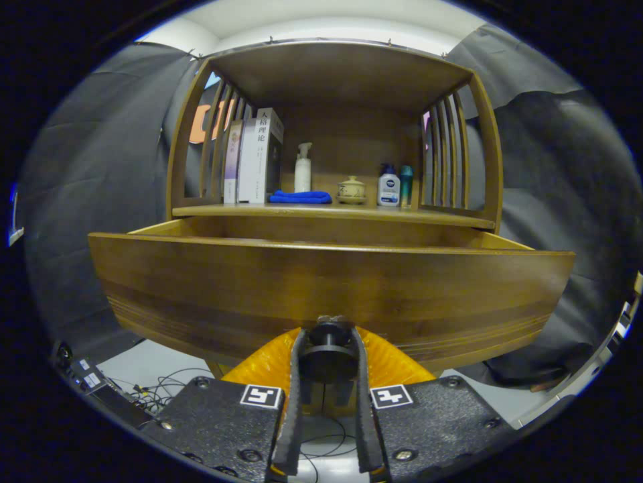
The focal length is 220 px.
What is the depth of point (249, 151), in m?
0.419
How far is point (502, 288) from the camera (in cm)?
14.3
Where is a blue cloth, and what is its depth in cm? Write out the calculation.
Location: (313, 196)
Edge pixels: (270, 196), (330, 197)
Apparent size = √((330 - 270)² + (197 - 196)²) = 60 px
Actual size ≈ 13.5 cm
Distance from the camera = focal length × actual size / apparent size = 220 × 13.5 / 60 = 49.5 cm
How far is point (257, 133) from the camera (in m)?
0.406
